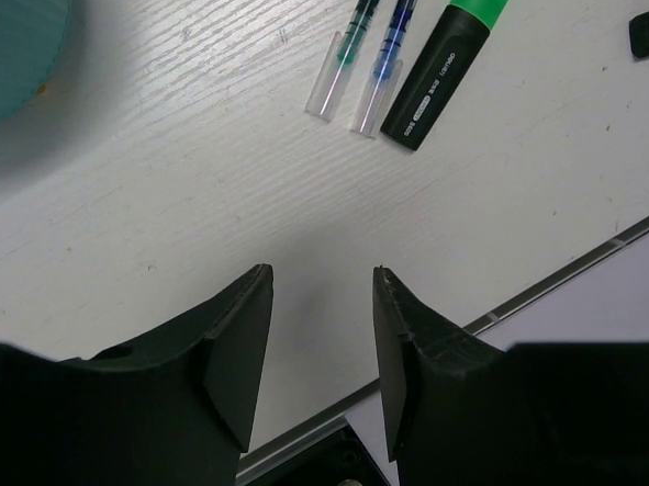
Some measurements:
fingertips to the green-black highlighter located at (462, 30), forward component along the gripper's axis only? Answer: approximately 135 millimeters
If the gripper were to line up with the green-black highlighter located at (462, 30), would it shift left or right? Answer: right
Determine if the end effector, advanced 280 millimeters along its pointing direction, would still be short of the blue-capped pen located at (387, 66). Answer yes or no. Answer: no
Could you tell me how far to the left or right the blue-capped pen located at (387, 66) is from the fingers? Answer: right by 31 millimeters
